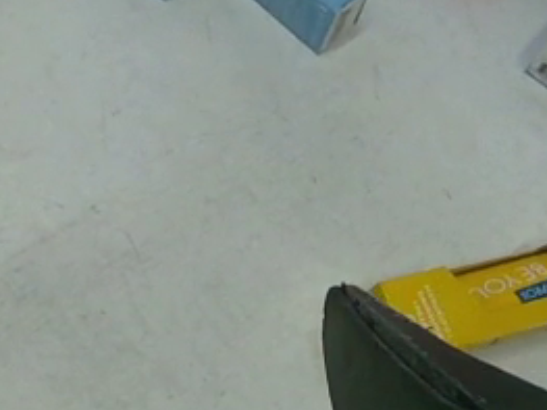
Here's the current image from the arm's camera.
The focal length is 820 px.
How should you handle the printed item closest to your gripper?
Grip it gently by its sides to avoid crushing it
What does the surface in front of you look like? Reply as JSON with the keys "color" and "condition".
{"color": "white", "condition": "scuffed"}
What's the 3D distance the surface at <288, 190> to the surface at <317, 109>, in centimeters?
5.7 centimeters
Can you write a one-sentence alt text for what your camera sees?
A dark gripper tip reaches over a pale, marked surface with a yellow box beside it and a blue box at the top edge.
What is the true 3D distance from the surface at <265, 57> to the yellow toothpaste at pixel <541, 282>, in centimeters?
18.6 centimeters
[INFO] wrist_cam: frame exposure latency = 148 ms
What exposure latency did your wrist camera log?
148 ms
Would you say the yellow toothpaste at pixel <541, 282> or the surface at <498, 3> is farther from the camera?
the surface at <498, 3>
